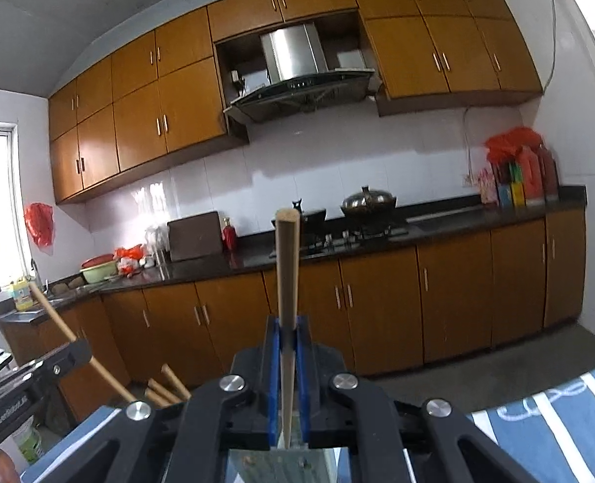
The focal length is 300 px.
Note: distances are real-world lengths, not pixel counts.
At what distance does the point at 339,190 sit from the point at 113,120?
163.9 centimetres

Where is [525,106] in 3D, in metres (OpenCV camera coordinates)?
(1.652, -0.979, 1.552)

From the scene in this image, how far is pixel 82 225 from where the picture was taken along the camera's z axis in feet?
7.205

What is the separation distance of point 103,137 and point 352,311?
1978mm

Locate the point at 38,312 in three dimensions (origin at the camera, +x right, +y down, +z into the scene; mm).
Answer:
(-1472, 394, 1212)

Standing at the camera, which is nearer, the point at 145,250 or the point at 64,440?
the point at 64,440

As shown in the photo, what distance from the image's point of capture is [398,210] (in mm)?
1893

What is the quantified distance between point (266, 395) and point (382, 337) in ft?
5.014

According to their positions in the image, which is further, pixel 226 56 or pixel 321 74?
pixel 226 56

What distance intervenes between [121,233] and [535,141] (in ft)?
10.402

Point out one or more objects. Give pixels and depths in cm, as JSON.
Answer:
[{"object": "holder", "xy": [285, 477], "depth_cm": 30.0}]

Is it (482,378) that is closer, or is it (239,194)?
(482,378)

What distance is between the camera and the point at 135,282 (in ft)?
5.488

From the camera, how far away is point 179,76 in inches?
62.48

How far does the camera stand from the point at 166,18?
1590mm

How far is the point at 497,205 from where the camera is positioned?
5.483 ft

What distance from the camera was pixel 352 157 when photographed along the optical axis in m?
1.898

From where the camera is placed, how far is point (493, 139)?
5.501 feet
